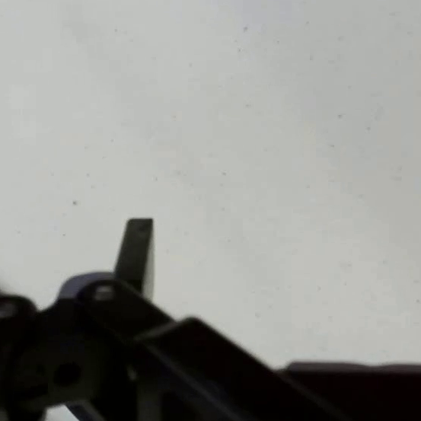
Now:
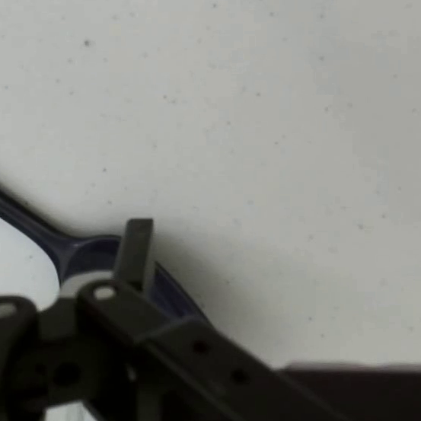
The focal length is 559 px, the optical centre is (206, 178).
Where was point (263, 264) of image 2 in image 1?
hidden
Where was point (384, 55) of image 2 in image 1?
[261, 204]
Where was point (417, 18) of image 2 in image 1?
[278, 183]
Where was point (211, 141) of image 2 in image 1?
[157, 261]
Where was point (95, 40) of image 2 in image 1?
[79, 200]
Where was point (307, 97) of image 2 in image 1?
[216, 231]
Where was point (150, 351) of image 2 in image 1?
on the gripper
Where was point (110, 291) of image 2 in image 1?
on the gripper
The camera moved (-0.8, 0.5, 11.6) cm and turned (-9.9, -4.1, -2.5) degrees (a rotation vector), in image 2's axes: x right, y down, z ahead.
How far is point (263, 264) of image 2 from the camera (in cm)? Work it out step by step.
In image 1: hidden, so can't triangulate
Depth ~ 22.2 cm
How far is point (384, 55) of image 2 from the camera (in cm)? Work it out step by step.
In image 1: (261, 204)
Lens distortion: small
With the camera's turn undone = (261, 204) rotated by (9.9, 4.1, 2.5) degrees = (303, 110)
Parallax in x = 303 - 384 = -81 px
Pixels from centre = 303 - 206 = 97 px
Depth = (focal length * move right - pixels from centre * move ahead) / parallax = (559 * (-0.8) - 97 * 11.6) / (-81) = (-447.2 - 1125.2) / (-81) = -1572.4 / (-81) = 19.4 cm
